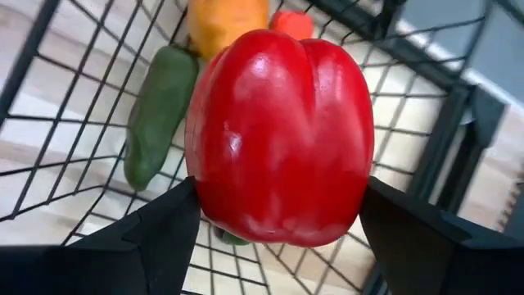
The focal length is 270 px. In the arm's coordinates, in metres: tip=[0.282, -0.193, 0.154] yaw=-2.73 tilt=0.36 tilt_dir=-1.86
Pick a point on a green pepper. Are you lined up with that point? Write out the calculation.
Green pepper: at (155, 115)
Spot straight below the gripper: (286, 190)
Error right in the picture ≈ -0.067 m
Error up in the picture ≈ 0.032 m
Picture right, in the arm's axes = (cos(yaw), sin(yaw)) = (cos(-2.73), sin(-2.73)) = (-0.916, -0.400)
Picture up, in the arm's axes = (-sin(yaw), cos(yaw)) = (0.400, -0.916)
Move = error right × picture right + error up × picture up = -0.067 × (-0.916, -0.400) + 0.032 × (0.400, -0.916) = (0.074, -0.003) m
Goal = tip + move = (0.282, -0.193) + (0.074, -0.003) = (0.356, -0.196) m
Length of the move = √(0.074² + (-0.003)²) = 0.074 m
Lined up (within 0.02 m)? 0.074 ≥ 0.02, so no
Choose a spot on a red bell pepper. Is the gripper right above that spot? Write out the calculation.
Red bell pepper: at (281, 140)
Spot straight below the gripper: (286, 190)
Error right in the picture ≈ -0.009 m
Error up in the picture ≈ 0.021 m
Picture right, in the arm's axes = (cos(yaw), sin(yaw)) = (cos(-2.73), sin(-2.73)) = (-0.916, -0.400)
Picture up, in the arm's axes = (-sin(yaw), cos(yaw)) = (0.400, -0.916)
Move = error right × picture right + error up × picture up = -0.009 × (-0.916, -0.400) + 0.021 × (0.400, -0.916) = (0.017, -0.016) m
Goal = tip + move = (0.282, -0.193) + (0.017, -0.016) = (0.299, -0.209) m
Length of the move = √(0.017² + (-0.016)²) = 0.023 m
Lined up (within 0.02 m)? 0.023 ≥ 0.02, so no
